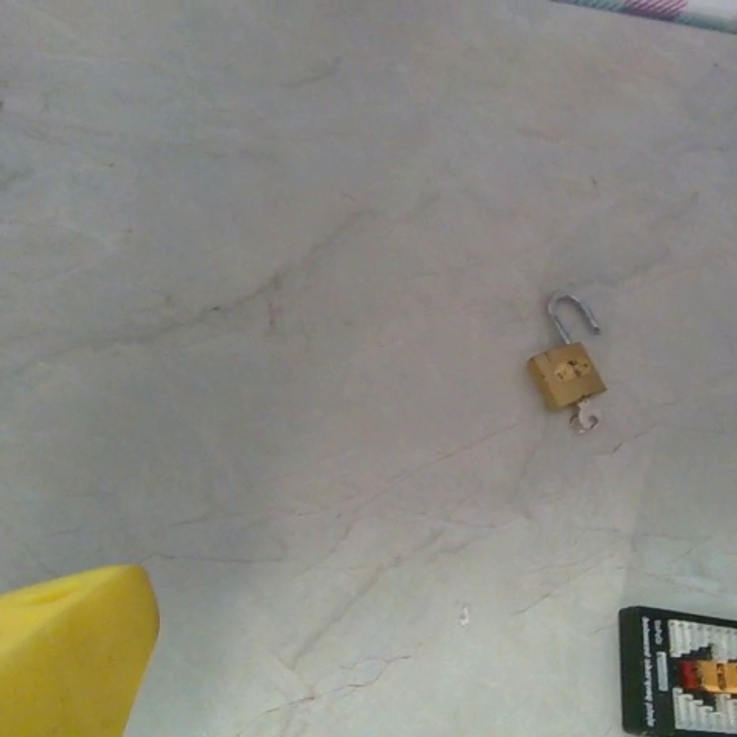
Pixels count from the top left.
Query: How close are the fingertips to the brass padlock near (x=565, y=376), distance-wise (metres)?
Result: 0.321 m
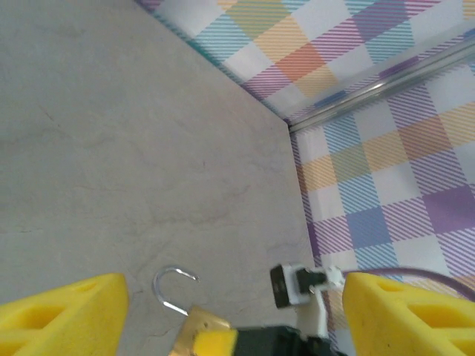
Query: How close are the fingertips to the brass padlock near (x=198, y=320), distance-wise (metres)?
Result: 0.185 m
